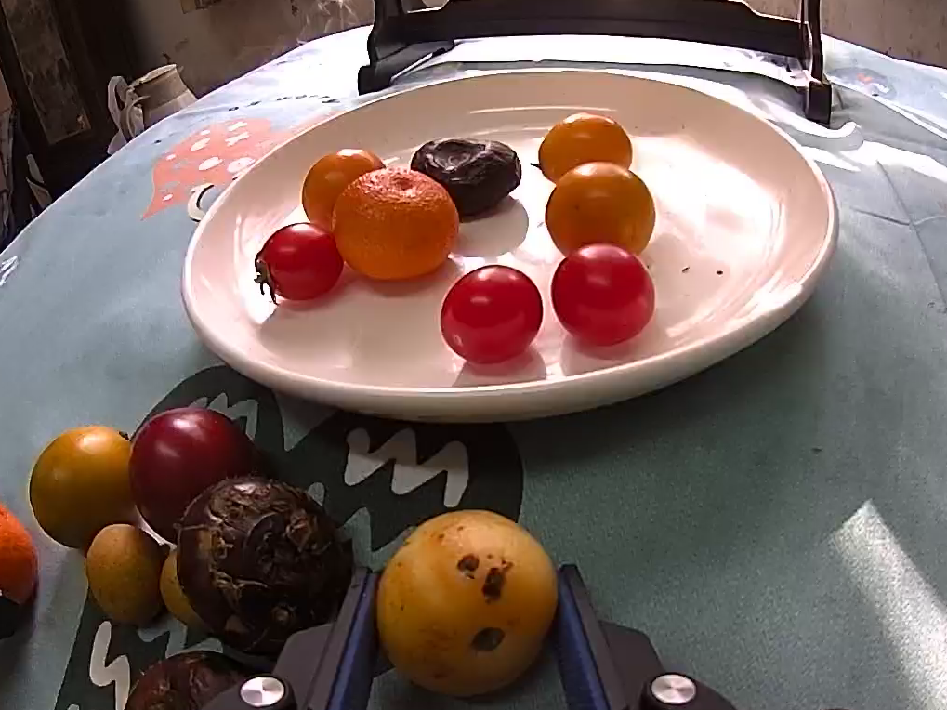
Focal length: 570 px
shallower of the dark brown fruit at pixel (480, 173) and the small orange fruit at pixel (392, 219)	the small orange fruit
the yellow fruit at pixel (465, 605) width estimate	34 millimetres
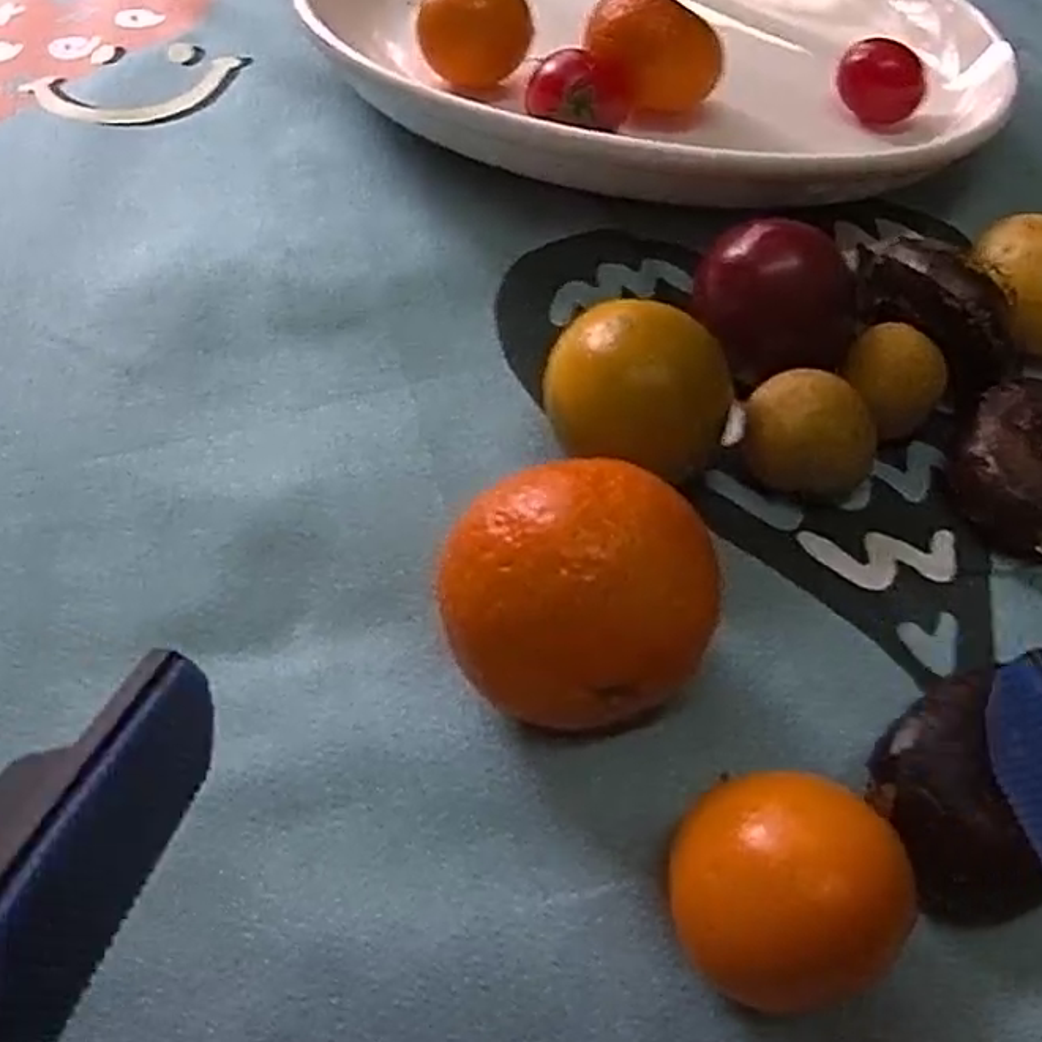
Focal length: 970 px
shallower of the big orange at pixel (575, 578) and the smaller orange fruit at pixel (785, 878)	the smaller orange fruit
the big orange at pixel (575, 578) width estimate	44 millimetres
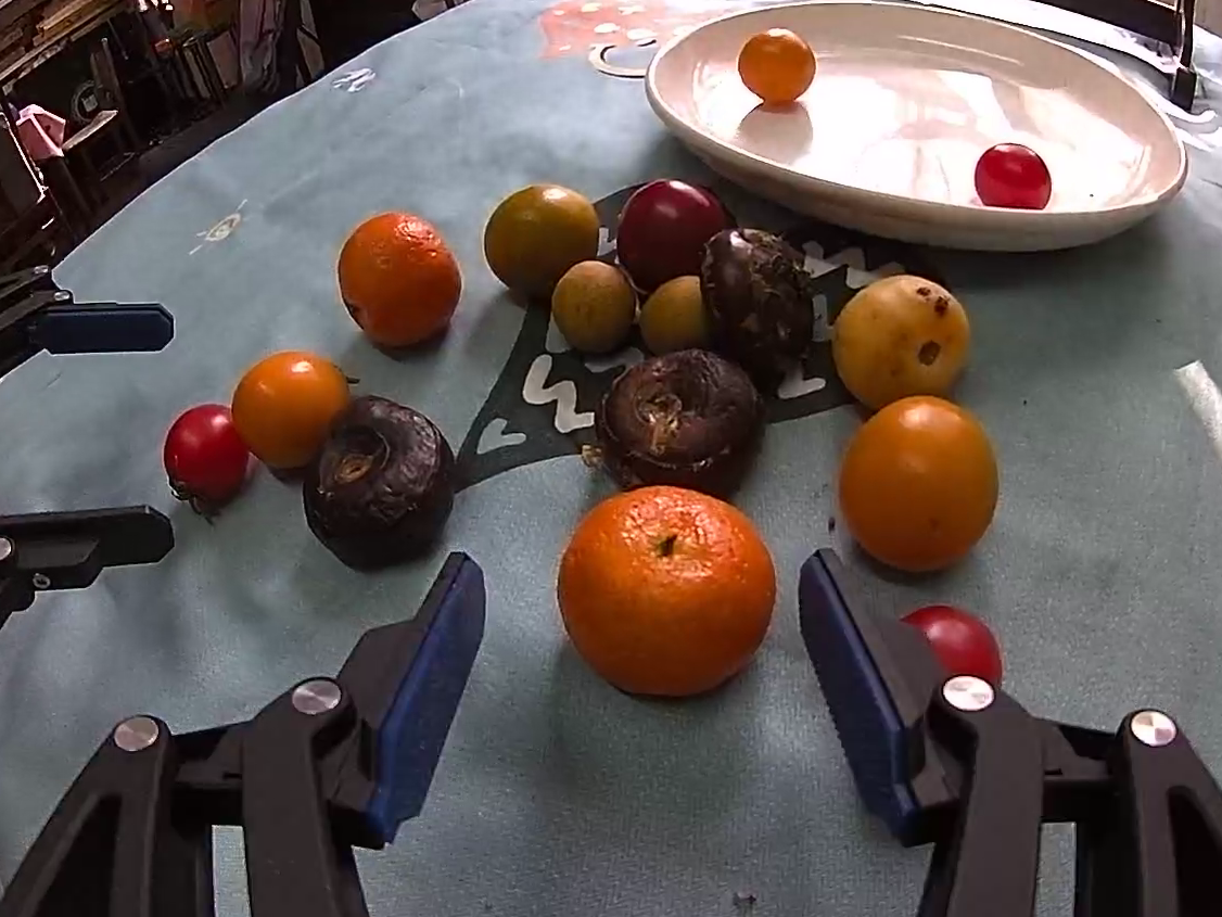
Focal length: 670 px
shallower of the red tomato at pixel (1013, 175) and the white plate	the red tomato
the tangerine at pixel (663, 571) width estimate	44 millimetres
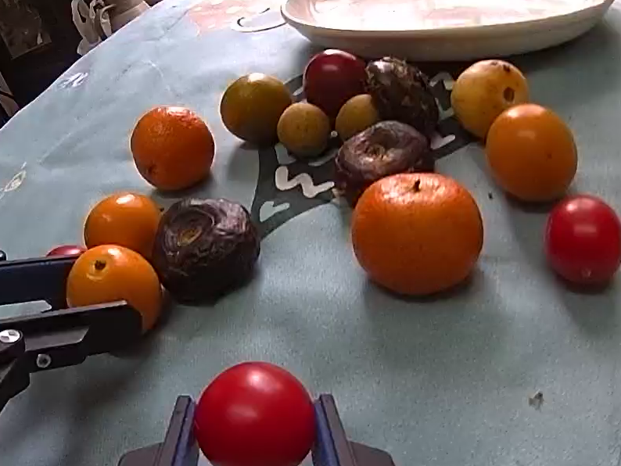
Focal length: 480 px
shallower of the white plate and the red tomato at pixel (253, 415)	the red tomato
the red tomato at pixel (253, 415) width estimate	28 millimetres
